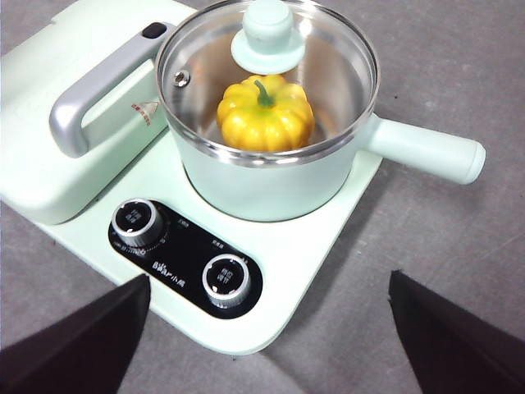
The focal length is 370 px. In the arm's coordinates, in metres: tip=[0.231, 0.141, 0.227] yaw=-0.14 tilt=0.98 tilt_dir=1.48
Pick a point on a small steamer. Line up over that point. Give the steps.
Small steamer: pixel (271, 176)
Spot straight below the gripper: (283, 382)
Gap right in the picture ≈ -0.004 m
Gap up in the picture ≈ 0.101 m
Picture right, in the arm's axes = (cos(yaw), sin(yaw)) = (cos(-0.14), sin(-0.14)) = (0.990, -0.140)
Picture up, in the arm's axes = (-sin(yaw), cos(yaw)) = (0.140, 0.990)
Move = gap right × picture right + gap up × picture up = -0.004 × (0.990, -0.140) + 0.101 × (0.140, 0.990) = (0.010, 0.101) m
Target = tip + move = (0.231, 0.141) + (0.010, 0.101) = (0.241, 0.242) m
Distance to move = √(0.010² + 0.101²) = 0.101 m
Lined up before the move (within 0.02 m)? 0.101 ≥ 0.02, so no
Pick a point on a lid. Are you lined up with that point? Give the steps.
Lid: pixel (267, 37)
Spot straight below the gripper: (283, 382)
Gap right in the picture ≈ -0.004 m
Gap up in the picture ≈ 0.160 m
Picture right, in the arm's axes = (cos(yaw), sin(yaw)) = (cos(-0.14), sin(-0.14)) = (0.990, -0.140)
Picture up, in the arm's axes = (-sin(yaw), cos(yaw)) = (0.140, 0.990)
Move = gap right × picture right + gap up × picture up = -0.004 × (0.990, -0.140) + 0.160 × (0.140, 0.990) = (0.018, 0.159) m
Target = tip + move = (0.231, 0.141) + (0.018, 0.159) = (0.249, 0.300) m
Distance to move = √(0.018² + 0.159²) = 0.160 m
Lined up (within 0.02 m)? 0.160 ≥ 0.02, so no
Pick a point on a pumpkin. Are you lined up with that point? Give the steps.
Pumpkin: pixel (266, 114)
Spot straight below the gripper: (283, 382)
Gap right in the picture ≈ -0.009 m
Gap up in the picture ≈ 0.172 m
Picture right, in the arm's axes = (cos(yaw), sin(yaw)) = (cos(-0.14), sin(-0.14)) = (0.990, -0.140)
Picture up, in the arm's axes = (-sin(yaw), cos(yaw)) = (0.140, 0.990)
Move = gap right × picture right + gap up × picture up = -0.009 × (0.990, -0.140) + 0.172 × (0.140, 0.990) = (0.015, 0.172) m
Target = tip + move = (0.231, 0.141) + (0.015, 0.172) = (0.246, 0.313) m
Distance to move = √(0.015² + 0.172²) = 0.173 m
Lined up (within 0.02 m)? 0.173 ≥ 0.02, so no
